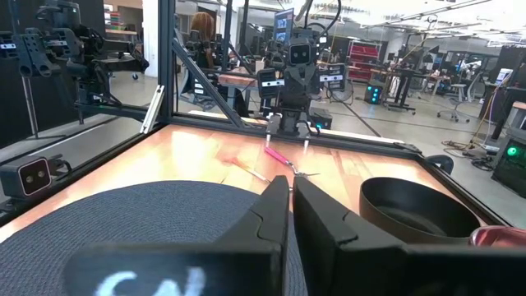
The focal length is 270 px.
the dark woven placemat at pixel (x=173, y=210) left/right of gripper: left
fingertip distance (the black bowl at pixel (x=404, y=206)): 18 inches
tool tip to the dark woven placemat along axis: 10 inches
